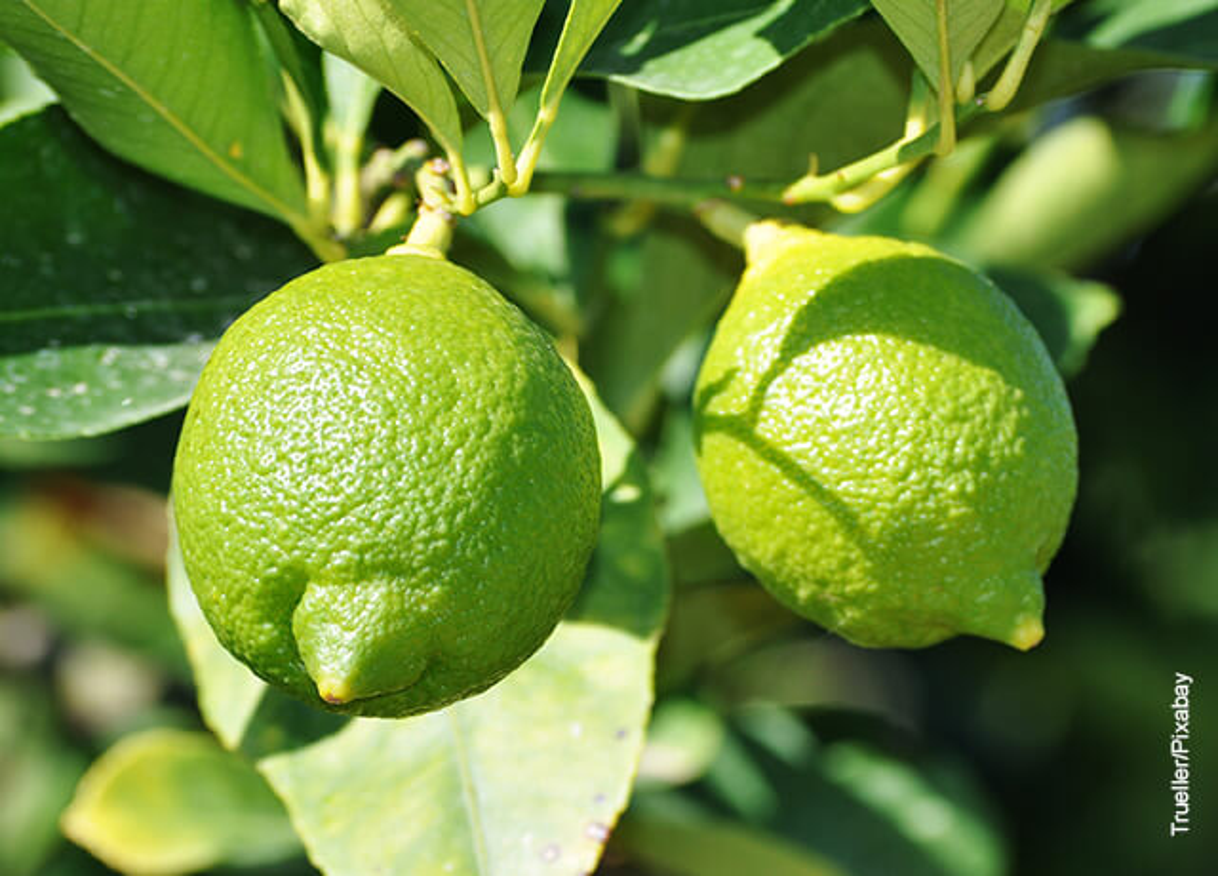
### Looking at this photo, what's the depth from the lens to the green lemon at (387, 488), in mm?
I'd estimate 263 millimeters.

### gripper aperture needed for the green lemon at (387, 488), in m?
Roughly 0.060 meters.

